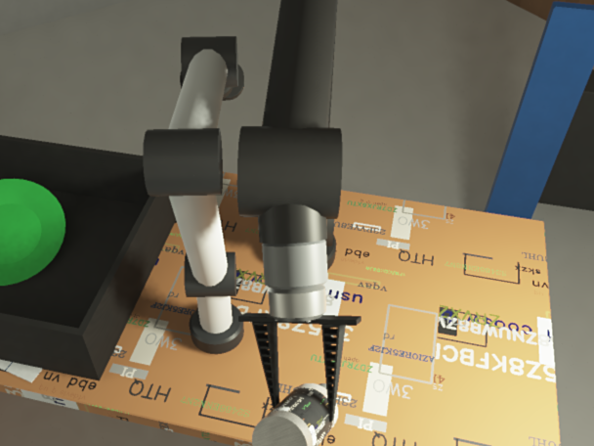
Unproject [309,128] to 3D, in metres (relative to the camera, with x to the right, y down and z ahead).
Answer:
(0.012, -0.096, 0.651)

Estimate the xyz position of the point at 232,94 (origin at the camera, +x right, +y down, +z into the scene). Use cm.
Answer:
(-10.0, -19.7, 97.7)

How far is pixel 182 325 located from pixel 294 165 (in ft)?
1.692

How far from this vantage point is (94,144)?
9.170 ft

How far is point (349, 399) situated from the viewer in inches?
37.46

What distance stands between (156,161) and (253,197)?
9.9 cm

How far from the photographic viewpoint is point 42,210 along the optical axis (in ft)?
3.813

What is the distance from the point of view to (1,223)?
1.147 m

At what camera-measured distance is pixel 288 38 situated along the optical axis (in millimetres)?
735

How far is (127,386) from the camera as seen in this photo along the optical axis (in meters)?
0.954

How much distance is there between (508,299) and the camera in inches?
43.26

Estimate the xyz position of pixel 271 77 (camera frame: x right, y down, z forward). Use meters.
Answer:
(-0.029, -0.163, 0.719)

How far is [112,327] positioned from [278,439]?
460 mm

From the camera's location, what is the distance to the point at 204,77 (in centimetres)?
75.1

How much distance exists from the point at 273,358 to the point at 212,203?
18.1 centimetres

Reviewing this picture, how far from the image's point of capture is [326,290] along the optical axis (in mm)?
1101
